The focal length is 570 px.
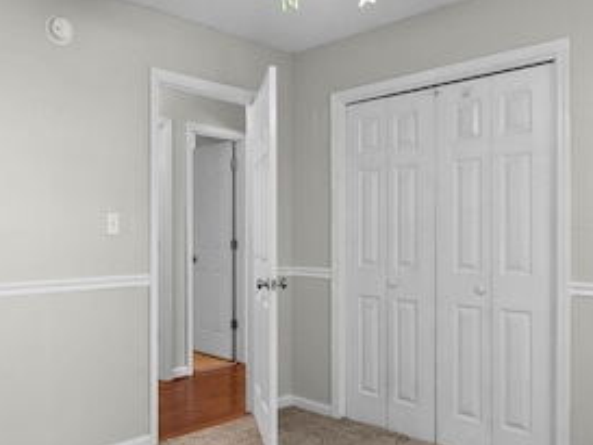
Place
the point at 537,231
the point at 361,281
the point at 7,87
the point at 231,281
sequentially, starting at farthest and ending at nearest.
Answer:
the point at 231,281 → the point at 361,281 → the point at 537,231 → the point at 7,87

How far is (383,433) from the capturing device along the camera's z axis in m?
3.43

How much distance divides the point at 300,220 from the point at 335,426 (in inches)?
52.7

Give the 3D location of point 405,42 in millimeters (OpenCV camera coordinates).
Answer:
(589, -1026, 3433)

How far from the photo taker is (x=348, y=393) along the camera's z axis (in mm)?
3685

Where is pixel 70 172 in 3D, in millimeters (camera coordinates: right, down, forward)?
(-1127, -245, 2718)

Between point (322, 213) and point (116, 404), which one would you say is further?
point (322, 213)

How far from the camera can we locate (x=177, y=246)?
177 inches

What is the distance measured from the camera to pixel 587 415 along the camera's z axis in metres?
2.79

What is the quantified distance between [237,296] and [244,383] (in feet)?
3.06

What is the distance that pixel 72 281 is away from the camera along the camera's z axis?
8.88 ft

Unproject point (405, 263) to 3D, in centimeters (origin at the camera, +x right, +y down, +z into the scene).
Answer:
(60, 24, 344)

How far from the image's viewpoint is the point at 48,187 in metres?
2.63

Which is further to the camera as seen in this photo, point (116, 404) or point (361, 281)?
point (361, 281)

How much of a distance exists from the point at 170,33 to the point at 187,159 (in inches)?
55.1

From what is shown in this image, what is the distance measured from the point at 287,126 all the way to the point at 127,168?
4.52 feet

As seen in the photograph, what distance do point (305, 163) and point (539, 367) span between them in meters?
1.85

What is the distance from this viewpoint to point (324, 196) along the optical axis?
381 centimetres

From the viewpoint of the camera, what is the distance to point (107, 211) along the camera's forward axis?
9.42 feet

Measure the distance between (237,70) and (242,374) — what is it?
8.25 ft

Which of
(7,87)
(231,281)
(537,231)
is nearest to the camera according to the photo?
(7,87)

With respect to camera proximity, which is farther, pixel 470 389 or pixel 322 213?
pixel 322 213

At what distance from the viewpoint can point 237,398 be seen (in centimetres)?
405
